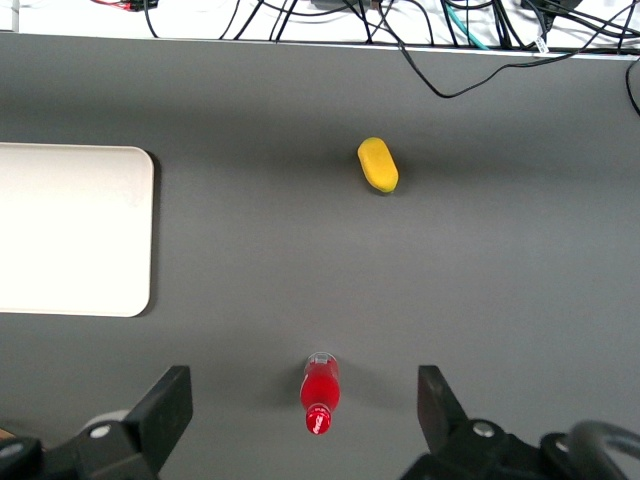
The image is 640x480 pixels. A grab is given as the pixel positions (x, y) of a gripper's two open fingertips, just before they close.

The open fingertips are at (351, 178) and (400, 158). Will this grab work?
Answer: Yes

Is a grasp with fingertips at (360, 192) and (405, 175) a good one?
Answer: Yes

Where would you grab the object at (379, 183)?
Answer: [[353, 179], [398, 157]]

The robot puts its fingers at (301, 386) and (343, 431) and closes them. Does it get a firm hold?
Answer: Yes

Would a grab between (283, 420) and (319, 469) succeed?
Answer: No

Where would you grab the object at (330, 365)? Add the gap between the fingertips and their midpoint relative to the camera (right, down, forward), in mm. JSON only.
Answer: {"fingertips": [[290, 422], [340, 390]], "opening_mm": 72, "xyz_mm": [-12, 198, 458]}

